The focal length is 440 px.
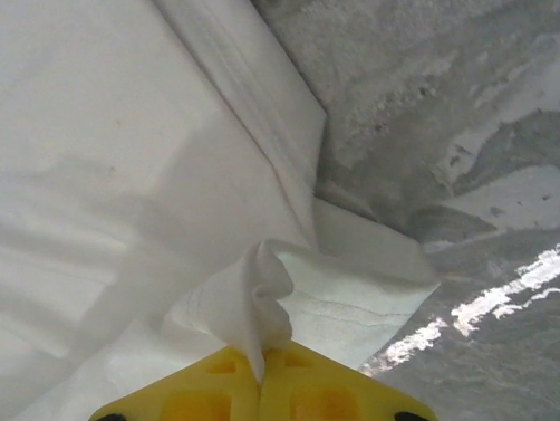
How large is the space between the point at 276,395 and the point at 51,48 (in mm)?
175

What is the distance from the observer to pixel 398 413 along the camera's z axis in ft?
0.212

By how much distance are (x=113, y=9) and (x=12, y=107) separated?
0.266ft

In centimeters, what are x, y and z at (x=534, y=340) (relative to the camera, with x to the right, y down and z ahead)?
(8.2, 4.2, 14.6)

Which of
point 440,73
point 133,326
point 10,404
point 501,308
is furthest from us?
point 10,404

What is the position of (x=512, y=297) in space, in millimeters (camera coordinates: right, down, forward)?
(74, 28, 143)

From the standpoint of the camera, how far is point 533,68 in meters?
0.117

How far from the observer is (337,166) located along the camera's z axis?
0.149 m

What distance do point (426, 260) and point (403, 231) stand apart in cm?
1.3

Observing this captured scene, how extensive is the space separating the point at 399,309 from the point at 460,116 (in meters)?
0.067

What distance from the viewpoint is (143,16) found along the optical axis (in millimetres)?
154

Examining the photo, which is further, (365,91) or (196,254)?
(196,254)

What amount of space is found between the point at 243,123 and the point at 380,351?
0.101 metres

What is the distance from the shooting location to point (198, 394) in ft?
0.235

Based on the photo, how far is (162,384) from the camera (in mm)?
73

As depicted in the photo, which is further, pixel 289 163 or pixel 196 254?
pixel 196 254

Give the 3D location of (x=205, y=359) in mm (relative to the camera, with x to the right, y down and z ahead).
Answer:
(-14, 29, 84)

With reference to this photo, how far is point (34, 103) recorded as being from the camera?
0.193 m

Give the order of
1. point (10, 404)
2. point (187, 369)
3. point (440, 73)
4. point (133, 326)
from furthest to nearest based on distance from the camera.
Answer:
1. point (10, 404)
2. point (133, 326)
3. point (440, 73)
4. point (187, 369)

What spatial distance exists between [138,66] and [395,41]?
0.095 metres

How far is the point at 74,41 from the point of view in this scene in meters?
0.171

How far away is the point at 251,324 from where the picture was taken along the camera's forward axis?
87mm

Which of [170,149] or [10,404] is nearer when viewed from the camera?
[170,149]
